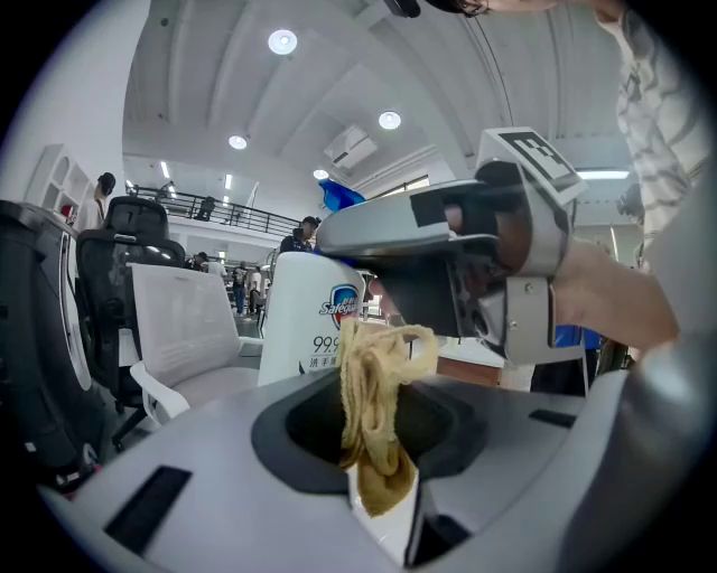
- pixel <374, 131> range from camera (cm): 382.3
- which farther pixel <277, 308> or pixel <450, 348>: pixel <450, 348>
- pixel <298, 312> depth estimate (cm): 10.6
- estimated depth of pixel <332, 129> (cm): 392.9
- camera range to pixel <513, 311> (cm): 8.6
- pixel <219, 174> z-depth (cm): 406.7
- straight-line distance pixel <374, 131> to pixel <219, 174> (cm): 519.8
